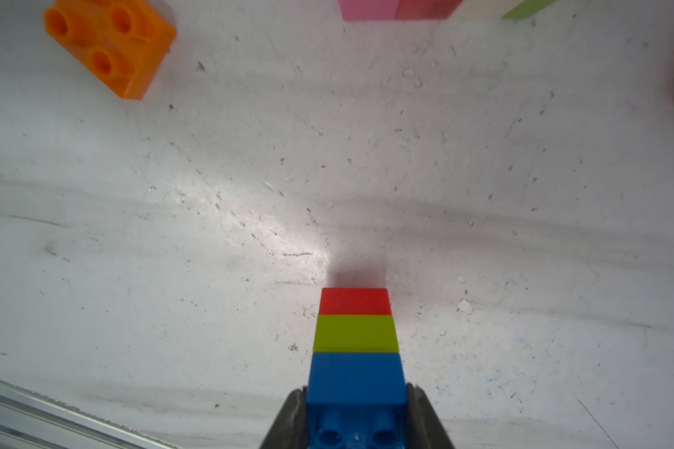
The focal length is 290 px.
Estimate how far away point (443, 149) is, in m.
0.12
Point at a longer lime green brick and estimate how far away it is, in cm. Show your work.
Location: (346, 333)
Edges: (316, 333), (395, 334)
Size in the image = sqrt((395 - 316)**2 + (334 - 333)**2) = 79 px
Actual size ~ 3.0 cm
Depth = focal length * actual size / size in the image = 290 * 3.0 / 79 = 11.0 cm
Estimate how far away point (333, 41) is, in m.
0.11
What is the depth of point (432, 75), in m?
0.11
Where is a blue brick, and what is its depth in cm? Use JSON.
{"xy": [357, 394], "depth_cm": 8.7}
